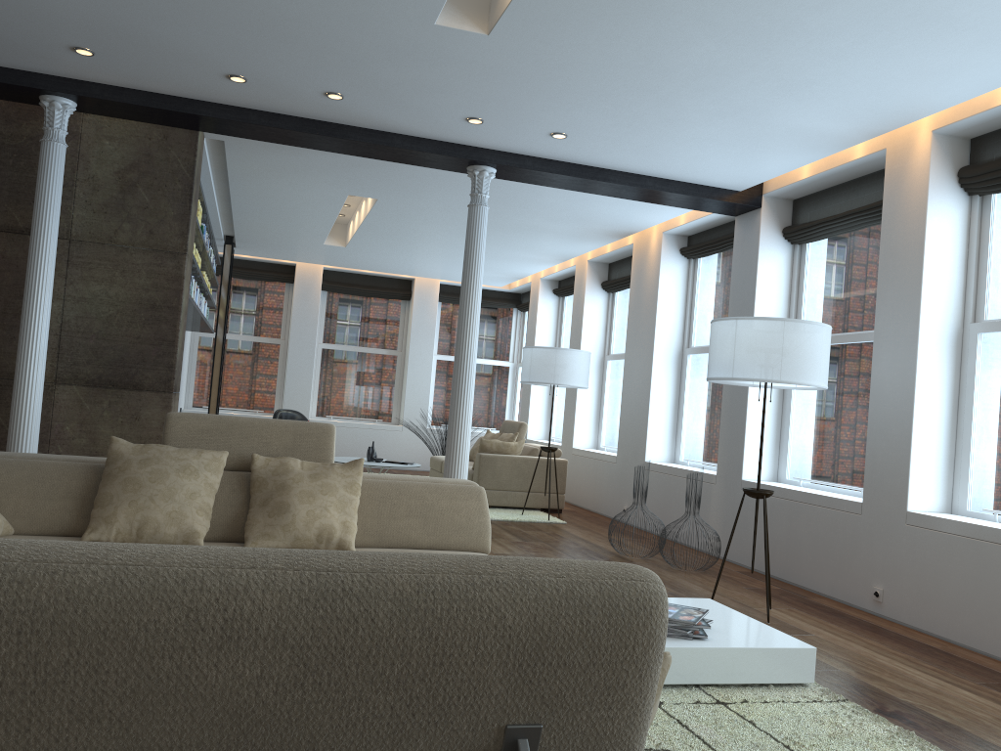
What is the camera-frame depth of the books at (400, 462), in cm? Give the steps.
Opposite edges: (382, 461), (414, 464)
Physical span across the line of sight ≈ 34.2 cm
Span in pixels = √((414 - 382)² + (464 - 461)²) = 32 px
Focal length ≈ 870 px
Distance from the camera = focal length × physical span / span in pixels = 870 × 34.2 / 32 = 929.8 cm
